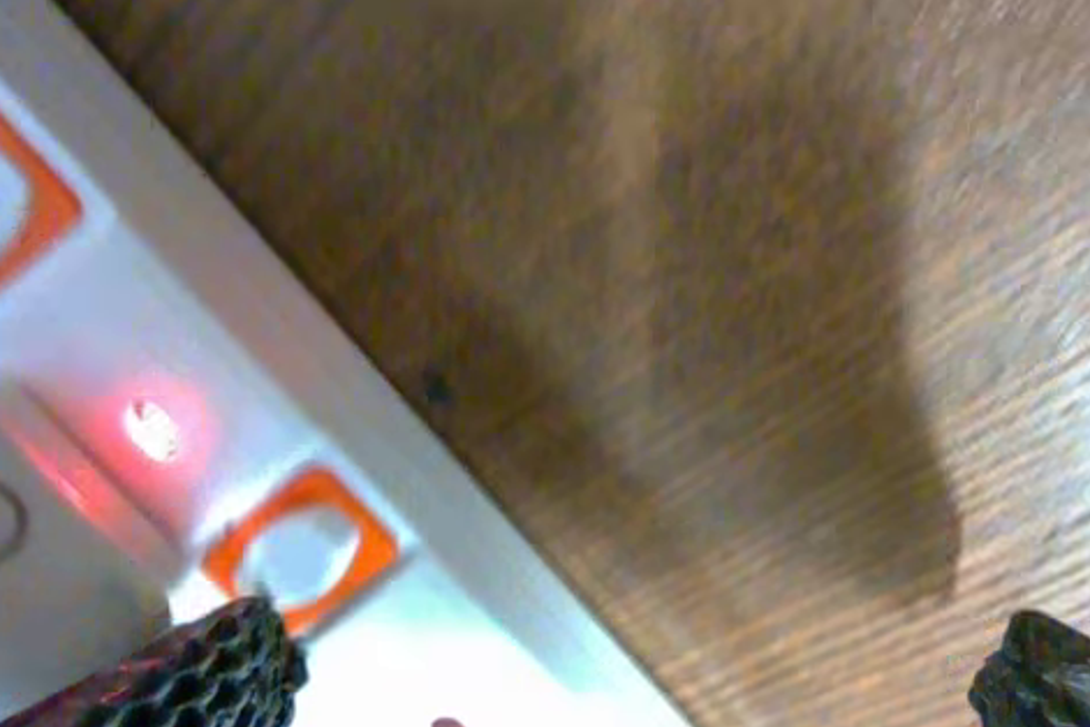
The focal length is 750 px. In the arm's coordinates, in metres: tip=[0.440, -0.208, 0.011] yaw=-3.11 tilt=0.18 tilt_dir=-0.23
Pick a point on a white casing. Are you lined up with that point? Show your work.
White casing: at (487, 623)
Spot straight below the gripper: (666, 548)
Offset right in the image ≈ -0.021 m
Offset up in the image ≈ -0.001 m
Image right, in the arm's axes = (cos(yaw), sin(yaw)) = (cos(-3.11), sin(-3.11)) = (-1.000, -0.032)
Image up, in the arm's axes = (-sin(yaw), cos(yaw)) = (0.032, -1.000)
Move = offset right × image right + offset up × image up = -0.021 × (-1.000, -0.032) + (-0.001) × (0.032, -1.000) = (0.021, 0.002) m
New position = tip + move = (0.440, -0.208) + (0.021, 0.002) = (0.461, -0.206) m
Length of the move = √(0.021² + 0.002²) = 0.021 m
Lined up (within 0.02 m)? 0.021 ≥ 0.02, so no
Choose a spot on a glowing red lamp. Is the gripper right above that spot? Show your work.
Glowing red lamp: at (149, 434)
Spot straight below the gripper: (666, 548)
Offset right in the image ≈ -0.059 m
Offset up in the image ≈ 0.027 m
Image right, in the arm's axes = (cos(yaw), sin(yaw)) = (cos(-3.11), sin(-3.11)) = (-1.000, -0.032)
Image up, in the arm's axes = (-sin(yaw), cos(yaw)) = (0.032, -1.000)
Move = offset right × image right + offset up × image up = -0.059 × (-1.000, -0.032) + 0.027 × (0.032, -1.000) = (0.060, -0.025) m
New position = tip + move = (0.440, -0.208) + (0.060, -0.025) = (0.500, -0.233) m
Length of the move = √(0.060² + (-0.025)²) = 0.065 m
Lined up (within 0.02 m)? 0.065 ≥ 0.02, so no
